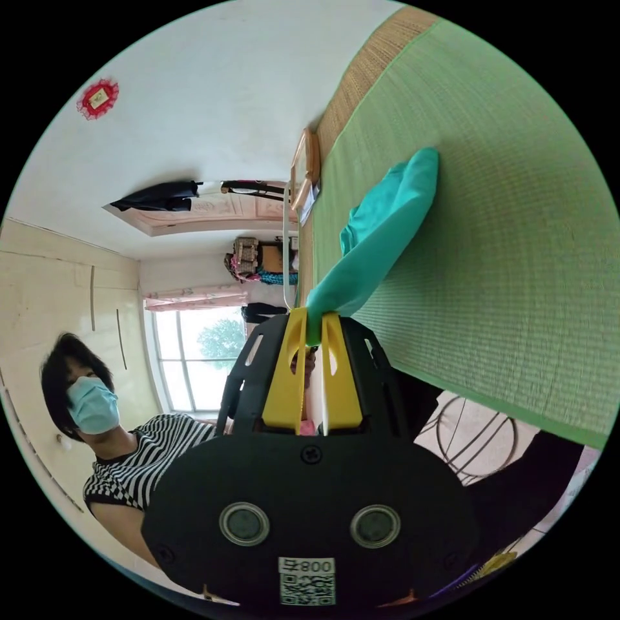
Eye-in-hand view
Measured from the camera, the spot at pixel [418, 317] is 28cm away.
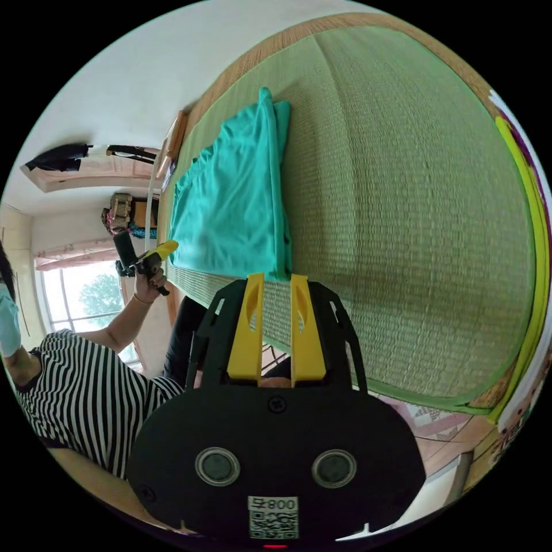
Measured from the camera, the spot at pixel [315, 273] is 21cm away.
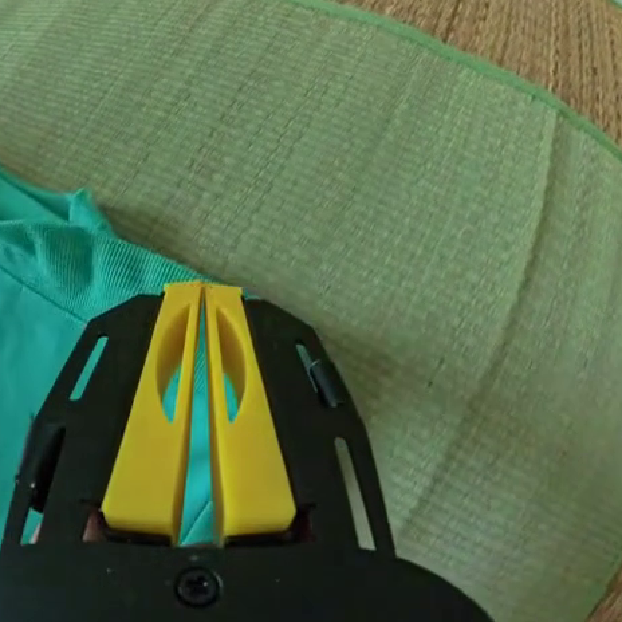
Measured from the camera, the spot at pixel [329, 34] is 29cm away.
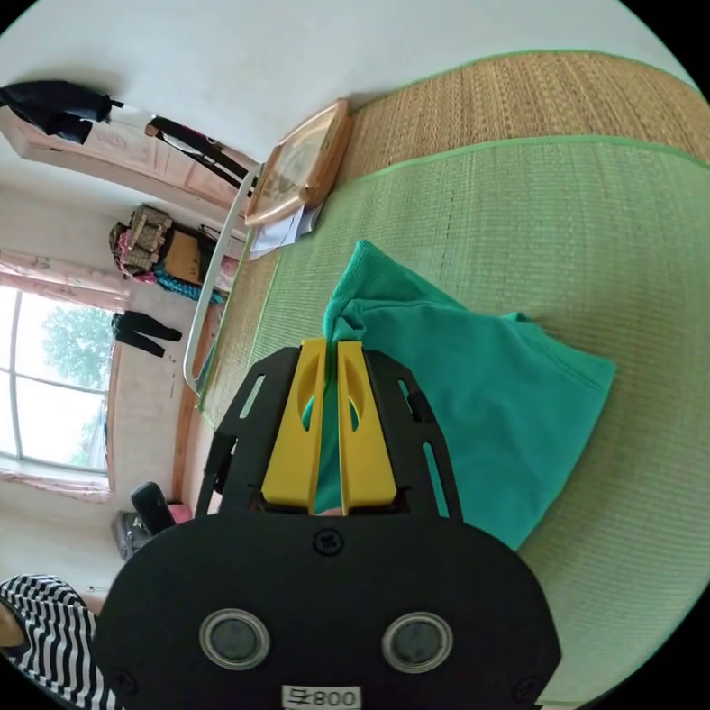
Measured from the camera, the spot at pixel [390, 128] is 46cm away.
